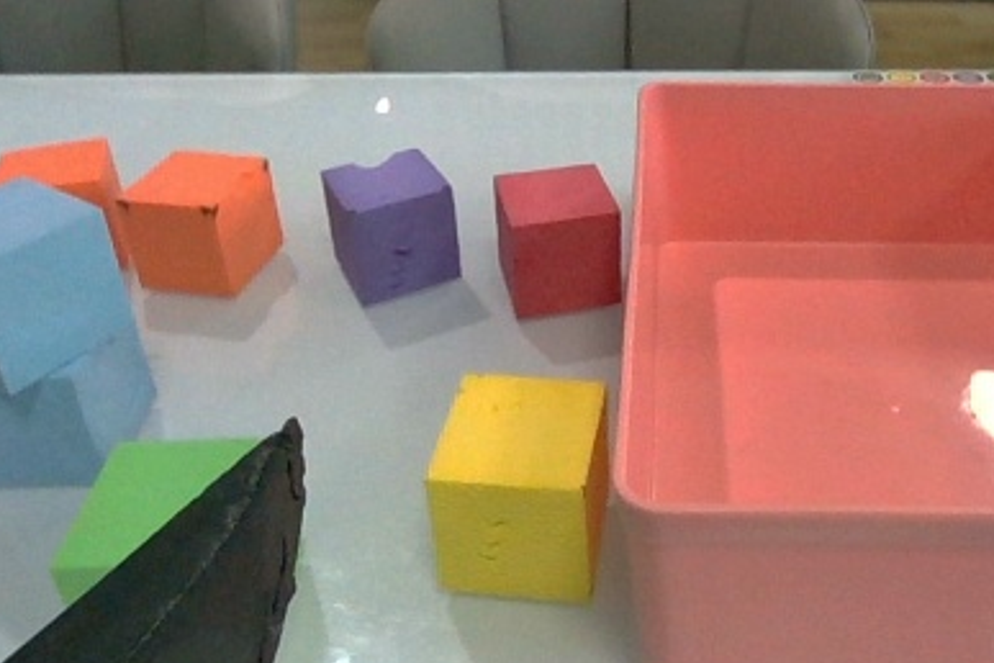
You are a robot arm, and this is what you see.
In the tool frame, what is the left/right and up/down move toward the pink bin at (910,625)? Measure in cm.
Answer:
The sideways and vertical offset from the gripper's axis to the pink bin at (910,625) is 9.2 centimeters right and 21.3 centimeters down.
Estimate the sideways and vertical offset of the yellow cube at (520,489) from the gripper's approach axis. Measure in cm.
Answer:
The gripper should go 3.8 centimeters left and 20.2 centimeters down.
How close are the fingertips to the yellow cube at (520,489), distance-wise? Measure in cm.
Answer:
28.3 centimeters in a straight line.
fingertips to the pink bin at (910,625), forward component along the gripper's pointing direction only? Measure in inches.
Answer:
About 5.7 inches along the axis.
